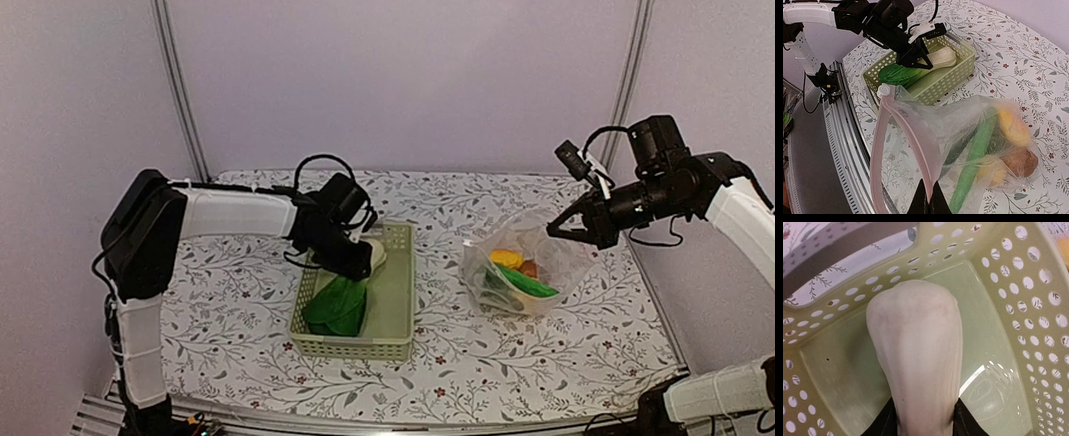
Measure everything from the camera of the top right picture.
The cucumber at (976, 149) has a depth from the camera of 26.0 centimetres.
Weighing the spot at pixel (838, 119) against the lemon at (1011, 127) for camera distance, the nearer is the lemon at (1011, 127).
From the lens, the spot at pixel (985, 56) is about 43.3 centimetres away.
Measured from the camera, the farther of the spot at pixel (981, 85) and the spot at pixel (926, 26) is the spot at pixel (981, 85).
